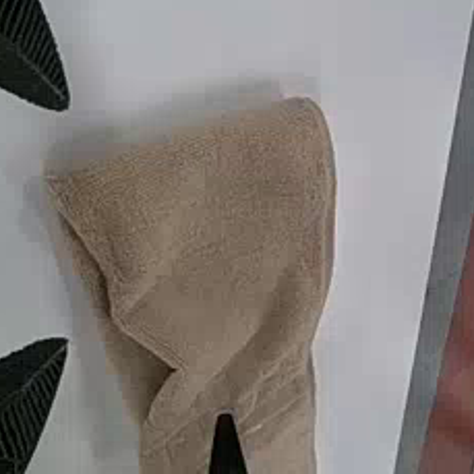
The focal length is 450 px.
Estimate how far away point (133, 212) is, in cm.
24.8
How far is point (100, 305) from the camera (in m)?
0.28
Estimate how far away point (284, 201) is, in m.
0.31
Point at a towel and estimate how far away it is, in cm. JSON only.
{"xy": [199, 214], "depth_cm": 27.9}
